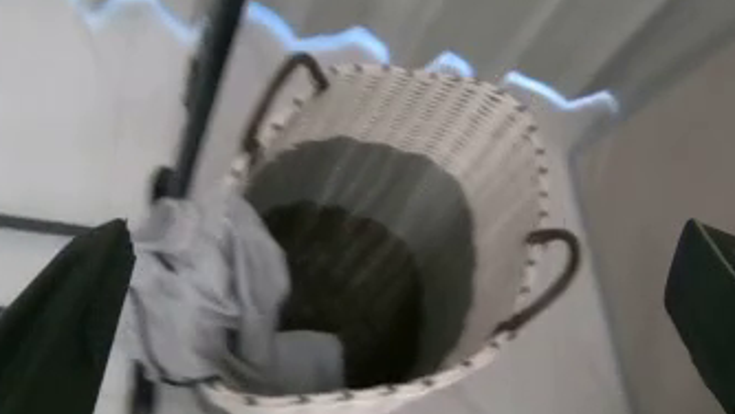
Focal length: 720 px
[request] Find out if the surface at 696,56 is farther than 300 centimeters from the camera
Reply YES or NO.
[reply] NO
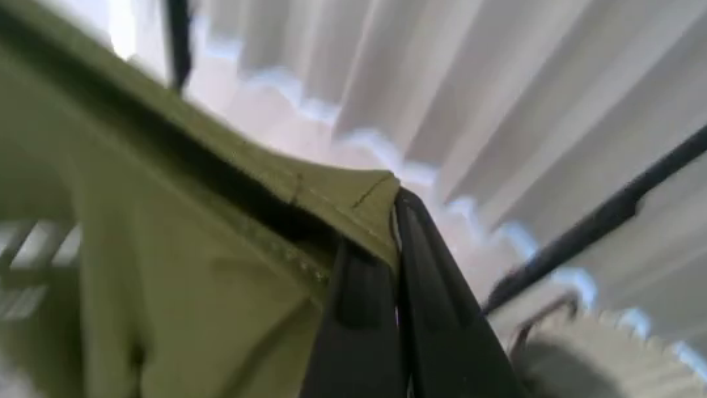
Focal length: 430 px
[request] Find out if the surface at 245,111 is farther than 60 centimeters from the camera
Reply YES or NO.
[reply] YES
